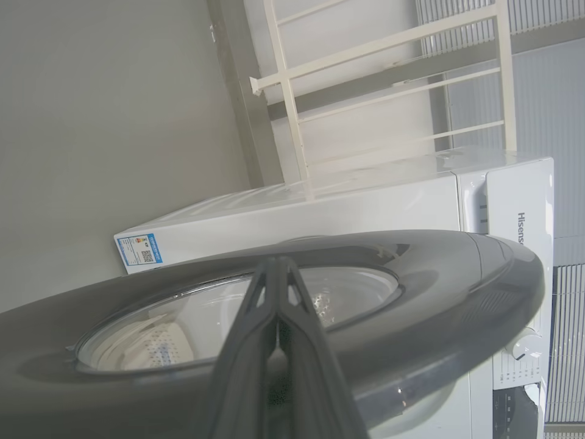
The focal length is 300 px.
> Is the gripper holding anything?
No, the gripper doesn't appear to be holding anything.
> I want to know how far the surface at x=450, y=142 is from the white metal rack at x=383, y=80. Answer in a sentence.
It comes to 32.0 cm.
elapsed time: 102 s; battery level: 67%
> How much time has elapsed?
The elapsed time is 102 s.
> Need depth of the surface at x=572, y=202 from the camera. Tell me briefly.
Depth: 100.5 cm.
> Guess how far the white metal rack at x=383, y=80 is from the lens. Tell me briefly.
Somewhere near 102.4 cm.
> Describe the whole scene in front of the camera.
A white front-loading washing machine appears tilted in the view, with its round, grey-rimmed door in the foreground. A white metal frame stands by the machine, with a plain grey surface on the left and ribbed panels on the right. Dark gripper fingers reach in from the bottom of the picture.
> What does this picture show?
It shows a robot gripper in front of the round door of a white washing machine, with a white metal frame behind it.
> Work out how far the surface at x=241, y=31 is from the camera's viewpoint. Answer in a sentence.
I'd estimate 100.9 cm.
